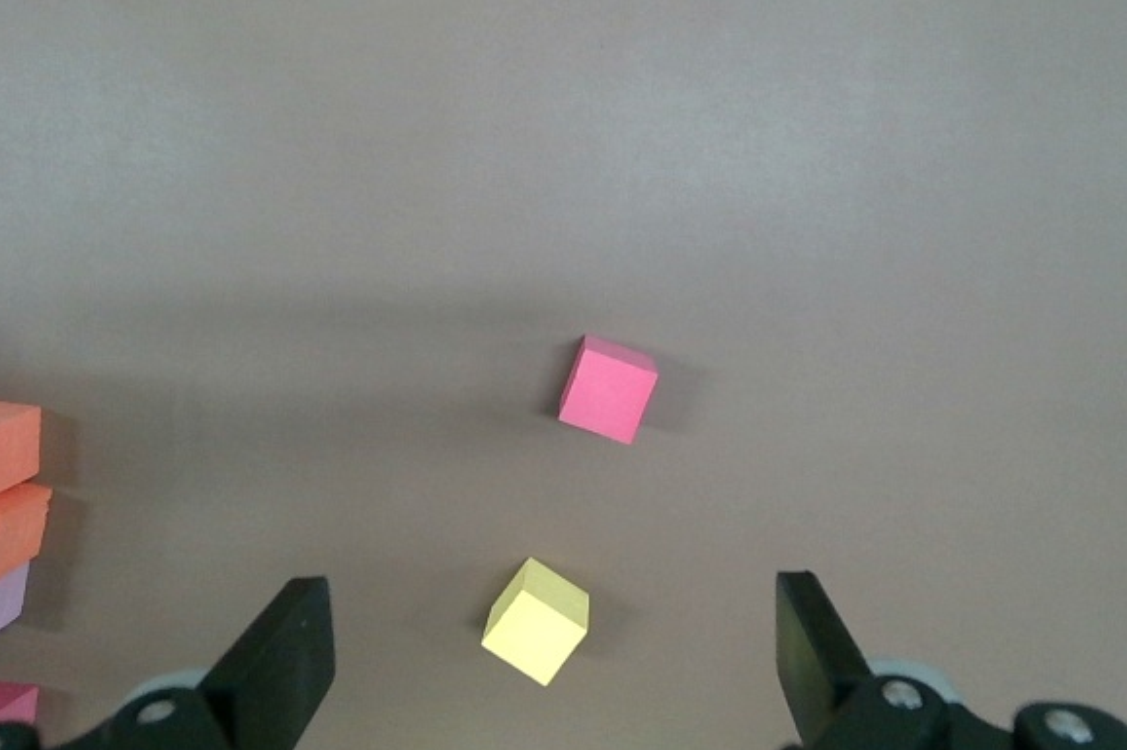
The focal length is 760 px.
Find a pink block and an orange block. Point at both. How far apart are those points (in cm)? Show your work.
Pink block: pixel (611, 380), depth ≈ 57.0 cm
Orange block: pixel (12, 517), depth ≈ 60.2 cm
Difference across the image ≈ 49.5 cm
Depth difference = 60.2 − 57.0 = 3.2 cm
Straight-line distance = √(difference across the image² + depth difference²) = √(49.5² + 3.2²) = 49.6 cm
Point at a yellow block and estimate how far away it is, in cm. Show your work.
Pixel: (537, 620)
Opposite edges: (511, 663), (564, 581)
Apparent size = √((564 − 511)² + (663 − 581)²) = 98 px
Physical size ≈ 7.6 cm
Depth = focal length × physical size / apparent size = 760 × 7.6 / 98 = 58.9 cm
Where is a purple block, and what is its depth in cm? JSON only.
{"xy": [8, 591], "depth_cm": 63.5}
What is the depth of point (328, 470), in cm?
63.9
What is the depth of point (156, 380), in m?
0.628
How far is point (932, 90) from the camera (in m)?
0.598
